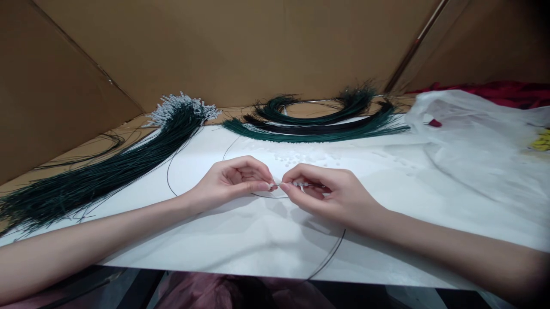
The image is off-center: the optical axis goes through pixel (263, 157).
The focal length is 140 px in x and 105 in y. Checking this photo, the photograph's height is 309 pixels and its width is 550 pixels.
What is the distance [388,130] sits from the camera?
300mm

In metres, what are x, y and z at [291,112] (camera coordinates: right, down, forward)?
(0.093, -0.196, 0.442)

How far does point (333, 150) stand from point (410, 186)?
0.425 ft

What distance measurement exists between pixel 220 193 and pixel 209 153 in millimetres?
185

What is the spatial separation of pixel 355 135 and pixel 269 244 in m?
0.32

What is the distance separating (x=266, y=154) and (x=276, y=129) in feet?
0.40

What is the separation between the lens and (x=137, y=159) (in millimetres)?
269

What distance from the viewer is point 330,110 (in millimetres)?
419

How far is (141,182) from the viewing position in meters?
0.25

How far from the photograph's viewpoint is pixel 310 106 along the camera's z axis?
1.509ft

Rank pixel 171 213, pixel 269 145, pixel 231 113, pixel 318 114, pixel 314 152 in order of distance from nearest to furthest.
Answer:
pixel 171 213
pixel 314 152
pixel 269 145
pixel 318 114
pixel 231 113

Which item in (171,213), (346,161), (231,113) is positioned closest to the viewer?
(171,213)

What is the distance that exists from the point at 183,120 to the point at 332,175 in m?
0.43

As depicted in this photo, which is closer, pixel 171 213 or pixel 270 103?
pixel 171 213

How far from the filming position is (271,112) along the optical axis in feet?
1.35

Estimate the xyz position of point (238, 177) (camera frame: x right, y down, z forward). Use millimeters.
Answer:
(-35, 40, 200)

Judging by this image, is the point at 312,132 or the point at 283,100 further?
the point at 283,100

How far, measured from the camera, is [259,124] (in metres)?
0.40

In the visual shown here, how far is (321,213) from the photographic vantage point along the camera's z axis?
12.7 cm

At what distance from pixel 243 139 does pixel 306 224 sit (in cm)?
26.6

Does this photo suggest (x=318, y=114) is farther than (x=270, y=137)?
Yes

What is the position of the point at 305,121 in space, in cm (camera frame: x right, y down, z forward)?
(11.1, -12.6, 35.6)

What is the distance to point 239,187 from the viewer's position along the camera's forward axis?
0.544 ft
